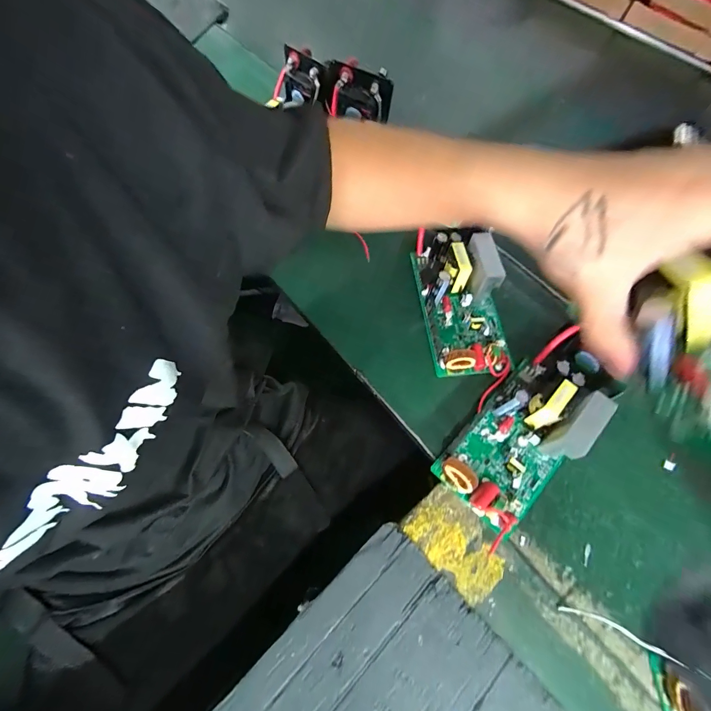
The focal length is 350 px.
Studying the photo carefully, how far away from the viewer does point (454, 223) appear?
26.3 centimetres

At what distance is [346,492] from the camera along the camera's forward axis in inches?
19.29

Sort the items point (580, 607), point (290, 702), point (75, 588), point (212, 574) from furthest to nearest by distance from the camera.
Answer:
point (212, 574) > point (75, 588) > point (580, 607) > point (290, 702)

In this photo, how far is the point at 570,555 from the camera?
1.116ft

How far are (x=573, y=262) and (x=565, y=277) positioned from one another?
0.01 m

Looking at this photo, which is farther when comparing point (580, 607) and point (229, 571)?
point (229, 571)

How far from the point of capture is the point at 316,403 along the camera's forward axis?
51.4 centimetres

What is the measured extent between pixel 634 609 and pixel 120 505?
47.9 cm

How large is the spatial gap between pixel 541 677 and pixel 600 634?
0.07 m

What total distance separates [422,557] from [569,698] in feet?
0.50

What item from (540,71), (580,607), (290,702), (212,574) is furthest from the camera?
(540,71)

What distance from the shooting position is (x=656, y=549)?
1.122 ft

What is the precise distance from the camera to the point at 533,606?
319 mm

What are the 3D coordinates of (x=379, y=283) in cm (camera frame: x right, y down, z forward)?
(3.4, -10.2, 49.8)

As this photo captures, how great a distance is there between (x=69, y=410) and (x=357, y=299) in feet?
1.23

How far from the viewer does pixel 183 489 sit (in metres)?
0.34

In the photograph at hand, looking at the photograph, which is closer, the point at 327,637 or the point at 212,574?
the point at 327,637

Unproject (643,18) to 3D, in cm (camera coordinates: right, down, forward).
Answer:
(68.0, -79.6, 82.2)

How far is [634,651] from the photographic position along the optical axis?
0.31 m

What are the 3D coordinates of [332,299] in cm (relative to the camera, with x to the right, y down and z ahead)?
(-3.3, -8.2, 51.0)

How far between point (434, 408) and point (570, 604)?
0.709 feet

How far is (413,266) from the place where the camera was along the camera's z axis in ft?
1.56

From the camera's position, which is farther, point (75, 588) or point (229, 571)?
point (229, 571)
